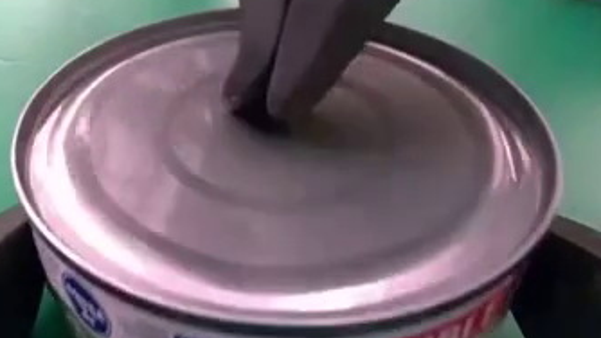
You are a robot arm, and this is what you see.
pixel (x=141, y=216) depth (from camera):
8.5 centimetres
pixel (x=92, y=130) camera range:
9.8 centimetres
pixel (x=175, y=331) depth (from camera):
7.4 centimetres
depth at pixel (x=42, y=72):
15.7 centimetres
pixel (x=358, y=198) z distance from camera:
9.2 centimetres
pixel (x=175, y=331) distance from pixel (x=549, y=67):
18.0 centimetres
